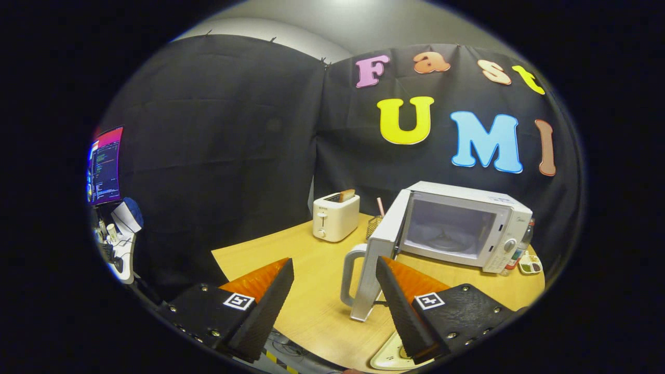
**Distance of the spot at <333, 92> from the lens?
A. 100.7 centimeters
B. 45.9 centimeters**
A.

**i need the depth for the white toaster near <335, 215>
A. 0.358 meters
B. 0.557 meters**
B.

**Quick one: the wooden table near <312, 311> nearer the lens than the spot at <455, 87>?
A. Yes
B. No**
A.

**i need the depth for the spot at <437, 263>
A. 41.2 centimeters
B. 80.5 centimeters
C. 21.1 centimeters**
A.

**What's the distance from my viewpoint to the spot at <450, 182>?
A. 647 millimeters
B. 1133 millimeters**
A.

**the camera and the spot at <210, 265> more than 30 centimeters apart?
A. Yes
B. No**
A.

